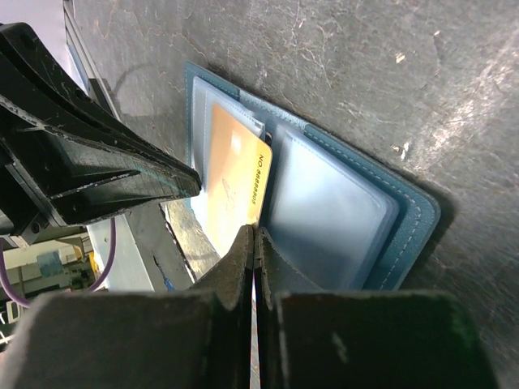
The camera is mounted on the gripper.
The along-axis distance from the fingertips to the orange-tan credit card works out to 2.6 cm.
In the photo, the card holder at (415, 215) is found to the right of the gripper.
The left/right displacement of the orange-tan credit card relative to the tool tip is 0.6 cm to the left.
